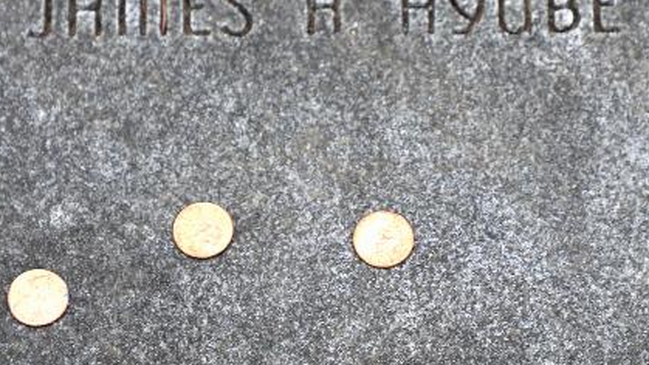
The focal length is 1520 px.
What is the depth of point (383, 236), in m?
2.477
